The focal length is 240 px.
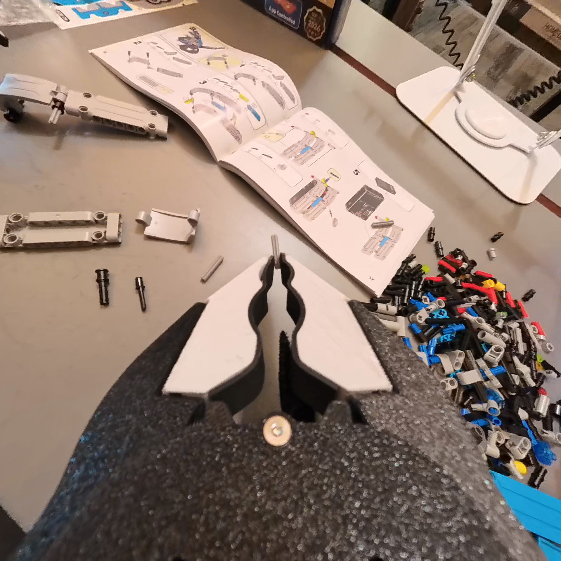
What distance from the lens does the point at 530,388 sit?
0.188 meters

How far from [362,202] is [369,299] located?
9.8 cm

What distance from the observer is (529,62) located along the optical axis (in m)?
2.225

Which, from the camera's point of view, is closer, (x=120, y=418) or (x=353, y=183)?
(x=120, y=418)

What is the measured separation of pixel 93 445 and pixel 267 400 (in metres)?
0.115

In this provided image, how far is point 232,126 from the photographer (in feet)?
0.711

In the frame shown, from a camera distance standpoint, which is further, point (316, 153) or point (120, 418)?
point (316, 153)

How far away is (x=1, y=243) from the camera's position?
150 millimetres

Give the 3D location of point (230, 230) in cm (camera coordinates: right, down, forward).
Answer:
(-4.1, -4.1, 19.5)

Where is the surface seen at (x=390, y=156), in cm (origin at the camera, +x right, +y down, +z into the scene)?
(12.6, -14.2, 27.0)

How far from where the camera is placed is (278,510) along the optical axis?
4.1 centimetres

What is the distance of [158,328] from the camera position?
0.157 m

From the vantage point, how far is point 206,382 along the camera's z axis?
2.58 inches

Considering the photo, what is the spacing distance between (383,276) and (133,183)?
22.1 centimetres

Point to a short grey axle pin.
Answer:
(275,246)

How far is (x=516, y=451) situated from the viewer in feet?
0.535

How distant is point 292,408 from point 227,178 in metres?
0.194

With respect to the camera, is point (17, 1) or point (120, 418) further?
point (17, 1)
